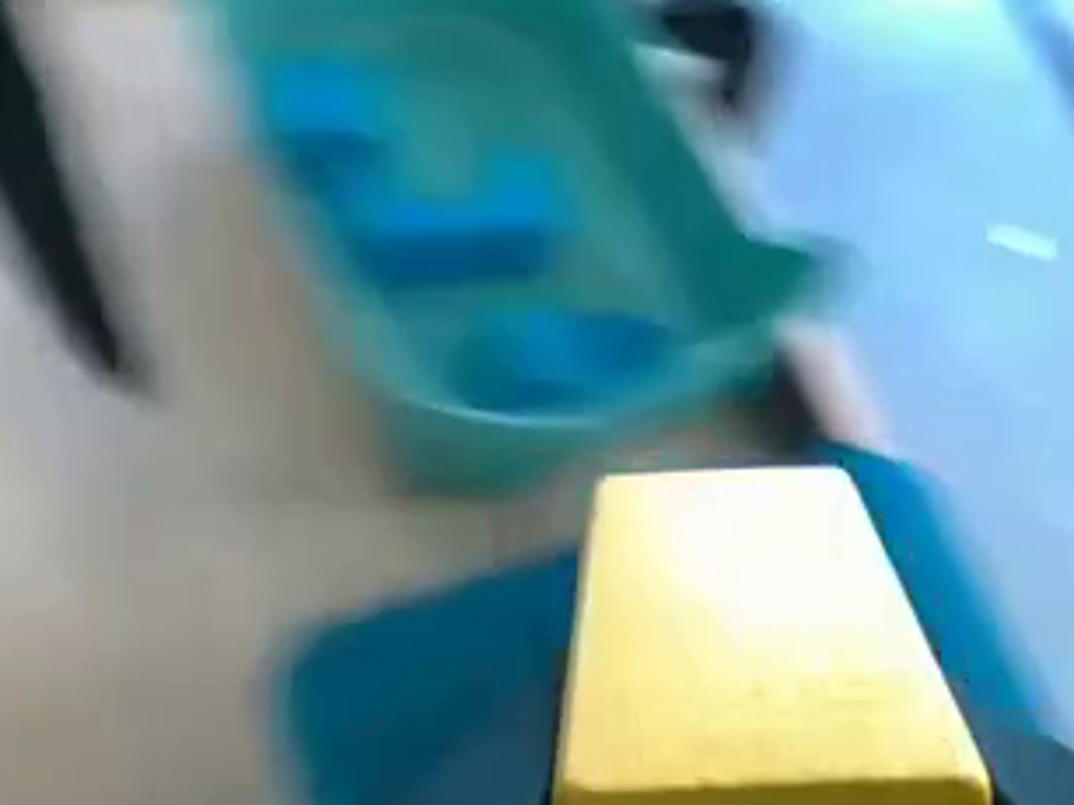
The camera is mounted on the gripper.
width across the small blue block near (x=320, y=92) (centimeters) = 3.8
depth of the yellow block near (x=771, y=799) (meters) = 0.077
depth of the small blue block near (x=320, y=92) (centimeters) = 36.7
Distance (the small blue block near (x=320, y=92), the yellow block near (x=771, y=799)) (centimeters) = 34.9
